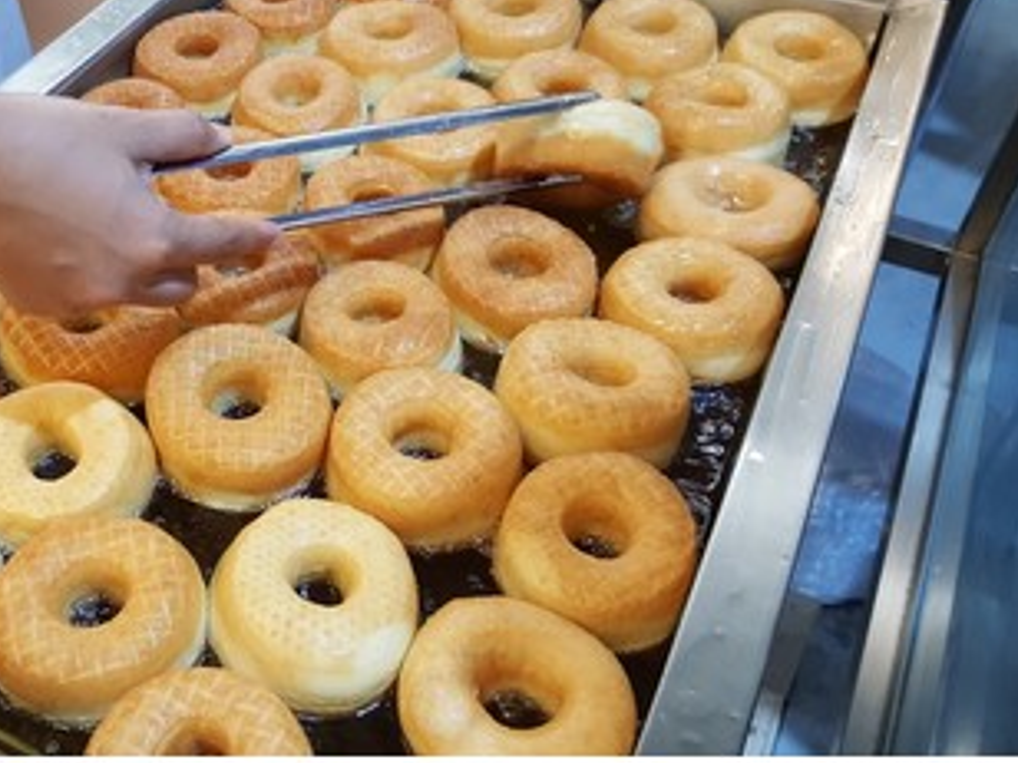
Does the metal tongs fit in 8.4 cm of space side to side?
A. Yes B. No
Answer: A
So how long's the donut at <513, 685>?
A. 12 cm B. 8 cm
Answer: B
Which is nearer to us in this shot, the donut at <513, 685> or the metal tongs?
A. the metal tongs B. the donut
Answer: B
